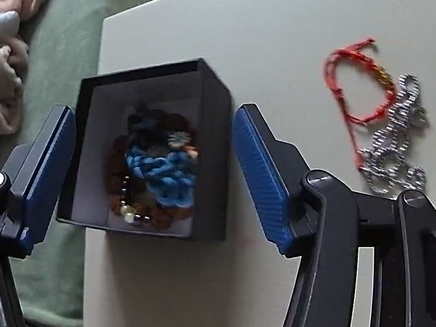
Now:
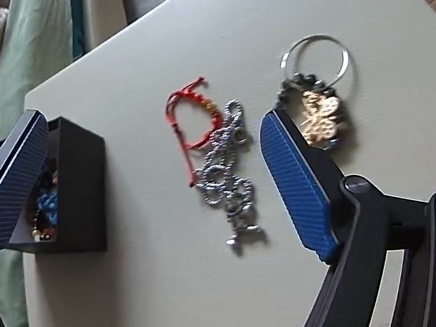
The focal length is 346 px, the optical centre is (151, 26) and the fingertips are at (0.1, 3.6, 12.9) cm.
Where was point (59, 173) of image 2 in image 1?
[190, 134]
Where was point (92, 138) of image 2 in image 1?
[221, 90]
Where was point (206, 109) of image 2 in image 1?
[378, 77]
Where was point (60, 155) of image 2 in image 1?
[197, 110]
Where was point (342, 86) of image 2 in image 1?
out of view
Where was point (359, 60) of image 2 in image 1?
out of view
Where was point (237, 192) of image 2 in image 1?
[410, 182]
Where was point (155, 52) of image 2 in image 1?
out of view
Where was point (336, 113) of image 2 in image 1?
out of view
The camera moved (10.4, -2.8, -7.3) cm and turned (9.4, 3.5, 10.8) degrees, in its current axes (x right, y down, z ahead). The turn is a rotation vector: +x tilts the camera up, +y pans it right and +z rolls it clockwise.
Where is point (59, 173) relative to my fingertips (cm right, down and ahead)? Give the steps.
In image 1: (190, 134)
Lens distortion: too large to triangulate
Depth ~ 25.3 cm
Right of the camera ~ -7.4 cm
Down from the camera ~ 11.9 cm
From the fingertips = (right, down, depth) - fingertips = (-7.4, 11.9, 25.3) - (0.1, 3.6, 12.9) = (-7.5, 8.3, 12.4) cm
Is that point where the fingertips would close? no
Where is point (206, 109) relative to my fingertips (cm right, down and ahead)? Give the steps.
In image 1: (378, 77)
Lens distortion: too large to triangulate
Depth ~ 27.1 cm
Right of the camera ~ 4.4 cm
Down from the camera ~ 6.7 cm
From the fingertips = (right, down, depth) - fingertips = (4.4, 6.7, 27.1) - (0.1, 3.6, 12.9) = (4.3, 3.1, 14.2) cm
Is that point where the fingertips would close? no
